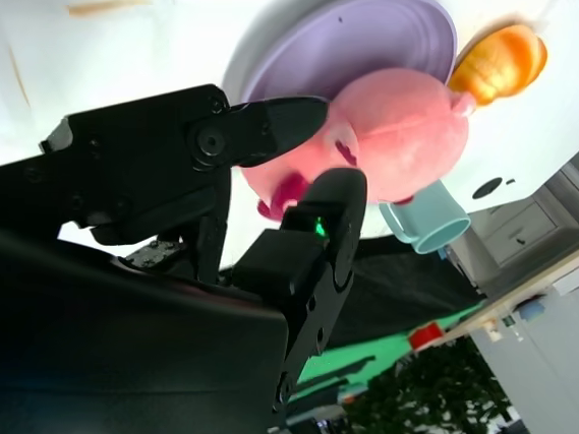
[request] How far into the scene is the spot at pixel x=347, y=53, counting from the camera?
[reply] 31.1 cm
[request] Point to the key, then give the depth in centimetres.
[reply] not found
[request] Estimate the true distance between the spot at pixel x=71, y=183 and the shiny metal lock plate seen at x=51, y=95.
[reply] shiny metal lock plate not visible
[request] Locate a doll and estimate the distance from the camera (centimetres).
[reply] x=399, y=140, 27.7 cm
